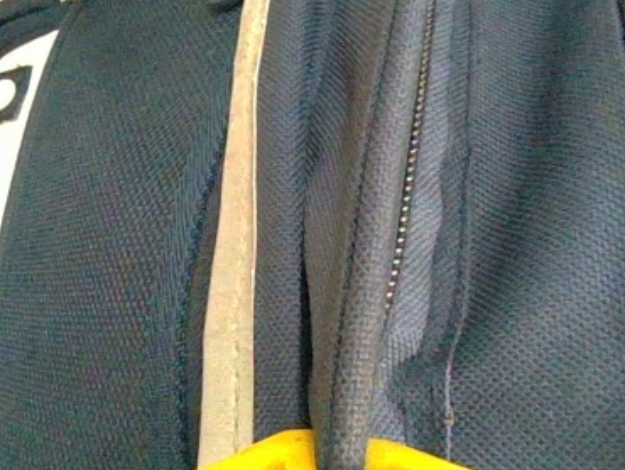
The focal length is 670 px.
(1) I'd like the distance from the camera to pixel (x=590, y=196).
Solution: 11.0 centimetres
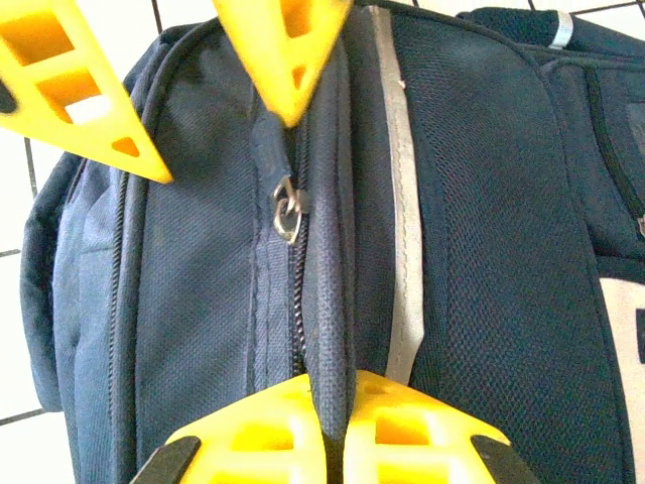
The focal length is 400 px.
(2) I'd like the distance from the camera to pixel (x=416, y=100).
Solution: 13.4 centimetres
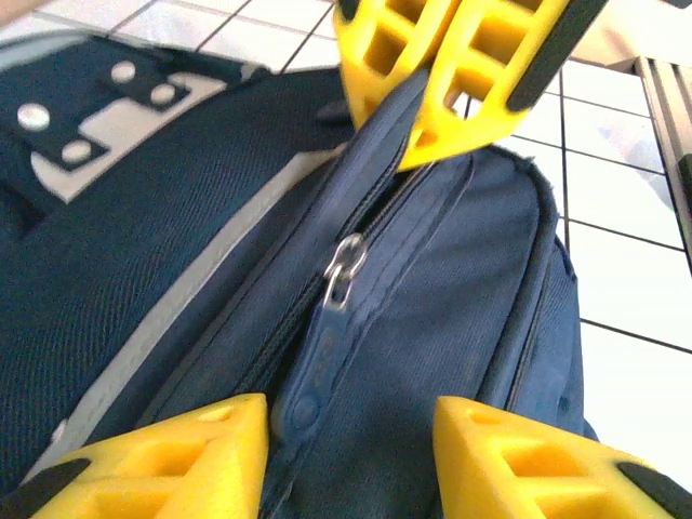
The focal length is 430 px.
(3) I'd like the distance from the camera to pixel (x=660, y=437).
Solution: 25.7 centimetres
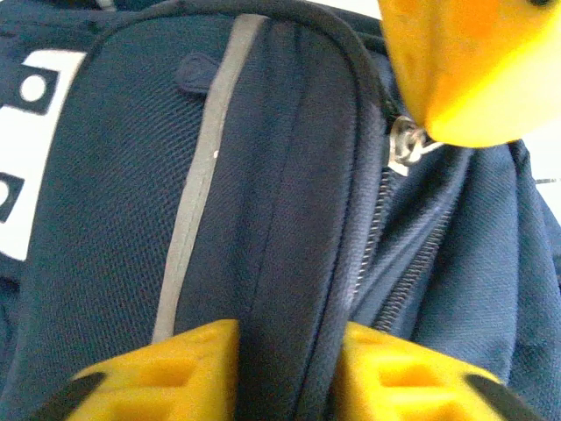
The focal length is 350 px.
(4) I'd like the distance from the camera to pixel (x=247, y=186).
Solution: 9.9 centimetres
